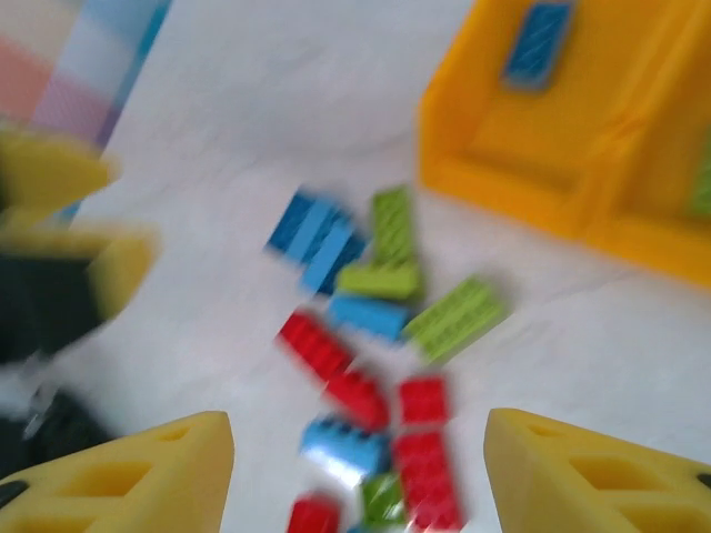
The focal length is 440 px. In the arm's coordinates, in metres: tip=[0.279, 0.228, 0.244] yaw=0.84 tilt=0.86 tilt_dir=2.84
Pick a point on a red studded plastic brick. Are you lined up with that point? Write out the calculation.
Red studded plastic brick: pixel (420, 454)
Spot straight below the gripper: (508, 411)
Offset right in the image ≈ -0.059 m
Offset up in the image ≈ -0.027 m
Image right, in the arm's axes = (cos(yaw), sin(yaw)) = (cos(0.84), sin(0.84)) = (0.667, 0.745)
Image up, in the arm's axes = (-sin(yaw), cos(yaw)) = (-0.745, 0.667)
Move = offset right · image right + offset up · image up = -0.059 · (0.667, 0.745) + (-0.027) · (-0.745, 0.667) = (-0.019, -0.062) m
New position = tip + move = (0.279, 0.228) + (-0.019, -0.062) = (0.260, 0.166) m
Distance to move = √((-0.019)² + (-0.062)²) = 0.065 m
Lined up (within 0.02 m)? 0.065 ≥ 0.02, so no
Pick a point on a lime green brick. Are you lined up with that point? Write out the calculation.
Lime green brick: pixel (452, 322)
Spot straight below the gripper: (508, 411)
Offset right in the image ≈ -0.026 m
Offset up in the image ≈ 0.059 m
Image right, in the arm's axes = (cos(yaw), sin(yaw)) = (cos(0.84), sin(0.84)) = (0.667, 0.745)
Image up, in the arm's axes = (-sin(yaw), cos(yaw)) = (-0.745, 0.667)
Move = offset right · image right + offset up · image up = -0.026 · (0.667, 0.745) + 0.059 · (-0.745, 0.667) = (-0.061, 0.020) m
New position = tip + move = (0.279, 0.228) + (-0.061, 0.020) = (0.218, 0.248) m
Distance to move = √((-0.061)² + 0.020²) = 0.064 m
Lined up (within 0.02 m)? 0.064 ≥ 0.02, so no
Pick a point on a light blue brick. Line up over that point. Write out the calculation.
Light blue brick: pixel (383, 319)
Spot straight below the gripper: (508, 411)
Offset right in the image ≈ -0.076 m
Offset up in the image ≈ 0.066 m
Image right, in the arm's axes = (cos(yaw), sin(yaw)) = (cos(0.84), sin(0.84)) = (0.667, 0.745)
Image up, in the arm's axes = (-sin(yaw), cos(yaw)) = (-0.745, 0.667)
Move = offset right · image right + offset up · image up = -0.076 · (0.667, 0.745) + 0.066 · (-0.745, 0.667) = (-0.100, -0.013) m
New position = tip + move = (0.279, 0.228) + (-0.100, -0.013) = (0.179, 0.215) m
Distance to move = √((-0.100)² + (-0.013)²) = 0.101 m
Already lined up (within 0.02 m)? 0.101 ≥ 0.02, so no
